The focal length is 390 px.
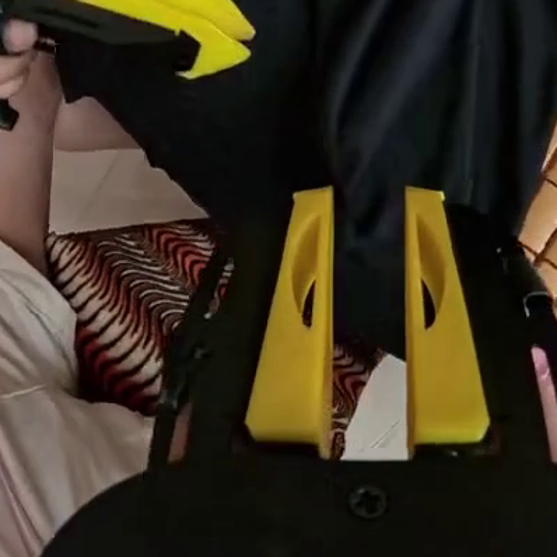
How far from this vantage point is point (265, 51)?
0.223 m

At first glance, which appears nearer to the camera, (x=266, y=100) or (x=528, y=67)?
(x=528, y=67)

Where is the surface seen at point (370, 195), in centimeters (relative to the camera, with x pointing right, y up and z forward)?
(5.1, 4.6, 21.3)

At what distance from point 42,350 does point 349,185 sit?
24.9cm

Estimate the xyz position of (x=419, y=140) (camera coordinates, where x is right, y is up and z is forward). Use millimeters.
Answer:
(77, 76, 198)

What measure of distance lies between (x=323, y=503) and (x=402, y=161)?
0.626 feet

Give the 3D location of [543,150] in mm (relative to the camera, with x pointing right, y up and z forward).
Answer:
(144, 66, 173)

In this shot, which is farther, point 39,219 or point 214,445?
point 39,219

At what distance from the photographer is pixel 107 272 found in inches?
12.98

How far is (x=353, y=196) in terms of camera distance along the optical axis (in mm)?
217

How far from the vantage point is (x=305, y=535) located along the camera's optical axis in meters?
0.049

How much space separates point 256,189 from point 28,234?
0.700 ft

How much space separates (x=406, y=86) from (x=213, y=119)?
0.131 meters

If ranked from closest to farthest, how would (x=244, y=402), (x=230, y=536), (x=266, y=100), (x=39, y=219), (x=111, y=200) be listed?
(x=230, y=536), (x=244, y=402), (x=266, y=100), (x=39, y=219), (x=111, y=200)

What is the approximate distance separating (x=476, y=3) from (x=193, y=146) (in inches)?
8.32

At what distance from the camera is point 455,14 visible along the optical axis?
0.175m

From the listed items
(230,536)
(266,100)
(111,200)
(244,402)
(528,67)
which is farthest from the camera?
(111,200)

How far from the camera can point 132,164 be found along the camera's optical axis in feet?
3.148

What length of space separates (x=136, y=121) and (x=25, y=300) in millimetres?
164

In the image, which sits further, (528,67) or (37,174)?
(37,174)

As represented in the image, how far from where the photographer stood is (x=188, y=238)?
0.439 meters

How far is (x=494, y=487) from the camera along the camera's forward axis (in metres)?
0.047

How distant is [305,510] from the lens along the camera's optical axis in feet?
0.169
